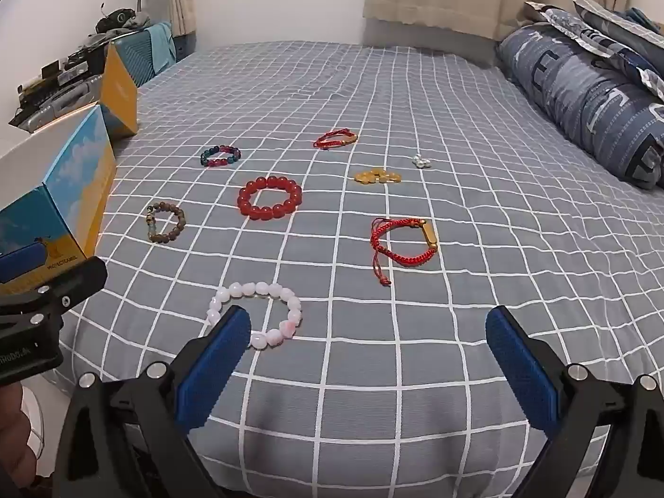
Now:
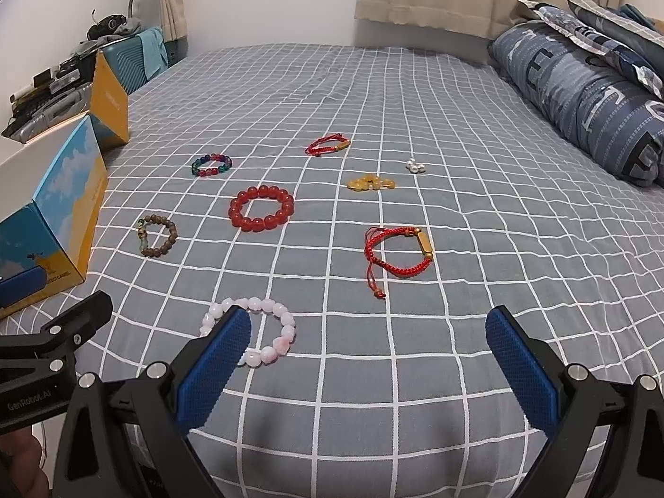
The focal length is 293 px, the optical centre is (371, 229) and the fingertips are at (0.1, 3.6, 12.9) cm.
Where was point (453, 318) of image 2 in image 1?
[457, 307]
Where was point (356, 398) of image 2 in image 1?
[360, 381]
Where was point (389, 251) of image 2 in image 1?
[394, 241]
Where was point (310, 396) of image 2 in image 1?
[314, 378]
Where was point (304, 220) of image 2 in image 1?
[312, 209]
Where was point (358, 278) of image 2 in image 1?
[364, 266]
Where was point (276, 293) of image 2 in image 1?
[283, 278]
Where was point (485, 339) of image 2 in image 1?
[485, 336]
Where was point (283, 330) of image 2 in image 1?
[290, 314]
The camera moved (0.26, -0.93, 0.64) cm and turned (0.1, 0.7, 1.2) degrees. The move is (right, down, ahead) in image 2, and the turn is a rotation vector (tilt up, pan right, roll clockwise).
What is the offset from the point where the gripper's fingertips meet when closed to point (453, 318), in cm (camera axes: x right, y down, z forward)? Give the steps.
In image 1: (457, 307)
Lens distortion: too large to triangulate
Depth ≈ 22.7 cm
Right of the camera ≈ 6.8 cm
Down from the camera ≈ 7.4 cm
Offset = (right, down, depth) - fingertips = (6.8, 7.4, 22.7) - (0.1, 3.6, 12.9) = (6.7, 3.8, 9.8) cm
Between the fingers? no
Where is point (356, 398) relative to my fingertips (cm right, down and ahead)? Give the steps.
In image 1: (360, 381)
Lens distortion: too large to triangulate
Depth ≈ 16.7 cm
Right of the camera ≈ -1.0 cm
Down from the camera ≈ 11.0 cm
Offset = (right, down, depth) - fingertips = (-1.0, 11.0, 16.7) - (0.1, 3.6, 12.9) = (-1.1, 7.4, 3.8) cm
Between the fingers? no
